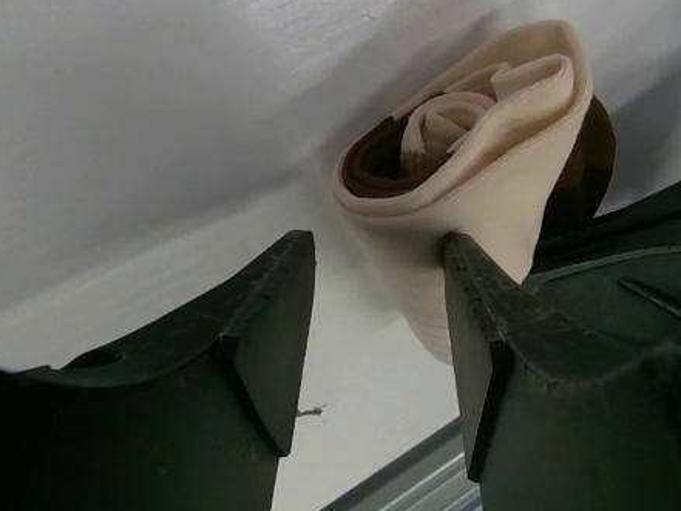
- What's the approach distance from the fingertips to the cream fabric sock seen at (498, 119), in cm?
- 1.7 centimeters
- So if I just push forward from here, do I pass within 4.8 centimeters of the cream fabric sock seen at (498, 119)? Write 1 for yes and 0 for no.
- 1
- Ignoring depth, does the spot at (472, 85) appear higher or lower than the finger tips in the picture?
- higher
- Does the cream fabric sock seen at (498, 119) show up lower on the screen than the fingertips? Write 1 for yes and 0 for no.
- 0
